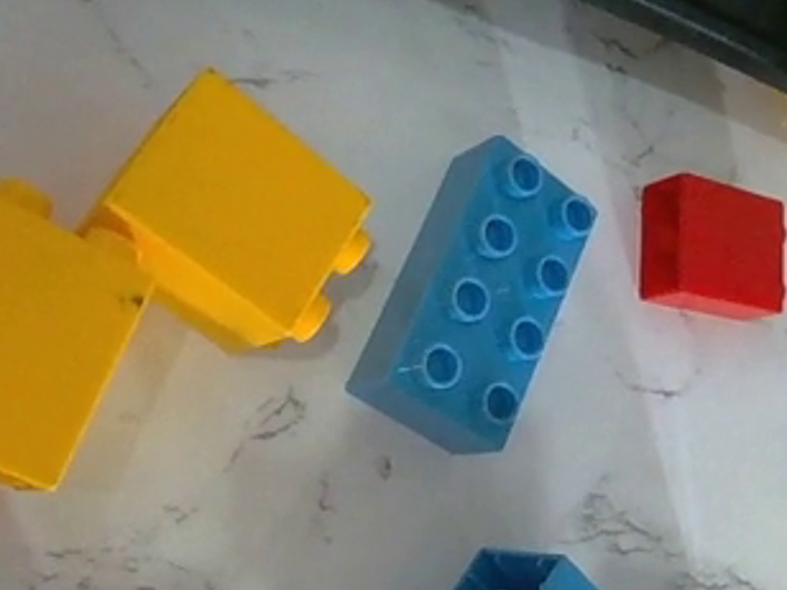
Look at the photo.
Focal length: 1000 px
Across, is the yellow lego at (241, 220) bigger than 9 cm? no
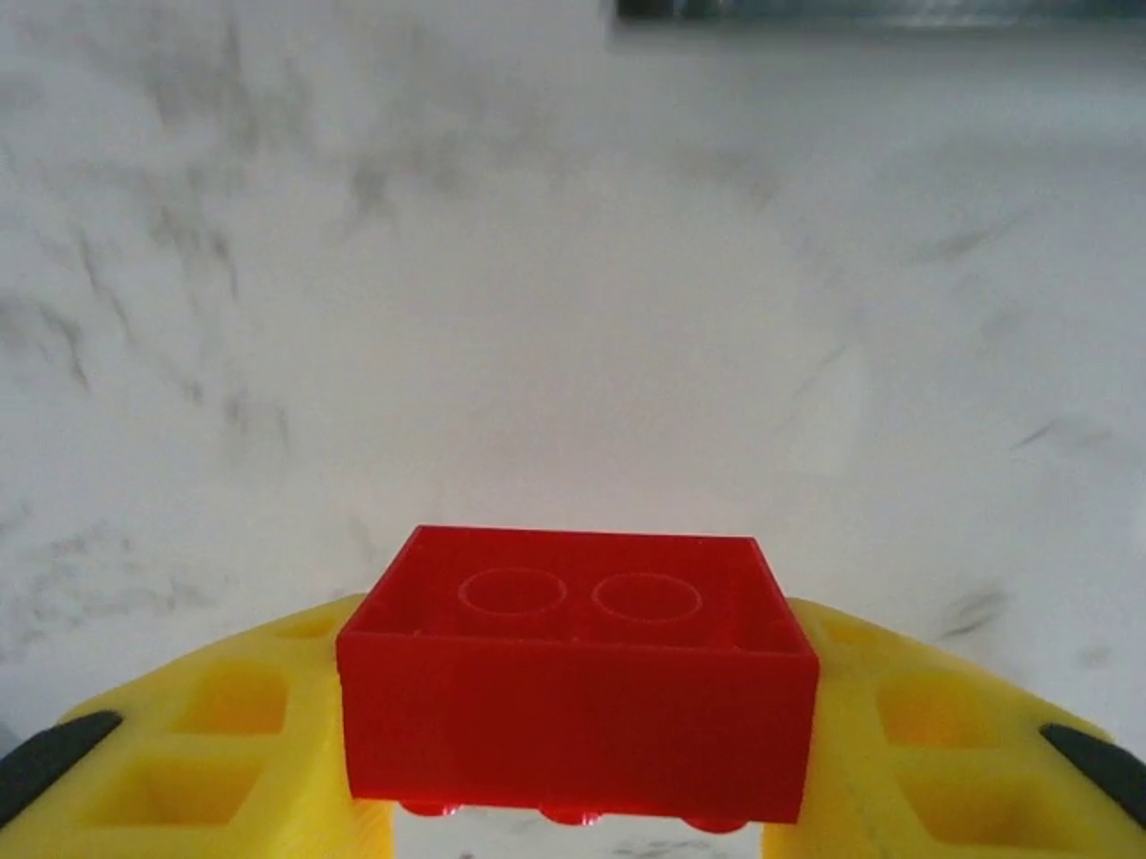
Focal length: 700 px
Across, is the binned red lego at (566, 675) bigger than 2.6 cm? yes
